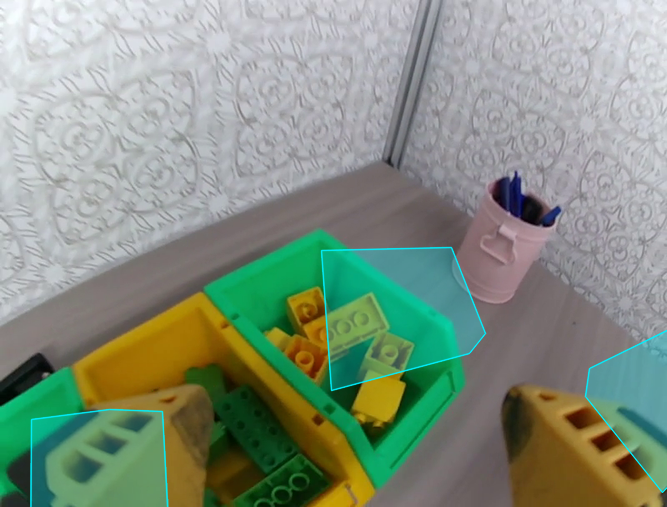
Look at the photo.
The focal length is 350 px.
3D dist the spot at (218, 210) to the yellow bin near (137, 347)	27.3 cm
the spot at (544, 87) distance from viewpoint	42.3 cm
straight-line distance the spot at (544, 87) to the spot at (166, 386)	59.7 cm
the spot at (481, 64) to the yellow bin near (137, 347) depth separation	28.4 cm
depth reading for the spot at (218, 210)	44.1 cm
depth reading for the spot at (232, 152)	40.6 cm
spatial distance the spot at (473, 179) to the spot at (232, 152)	40.1 cm
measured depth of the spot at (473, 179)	57.5 cm
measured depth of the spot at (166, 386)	23.3 cm
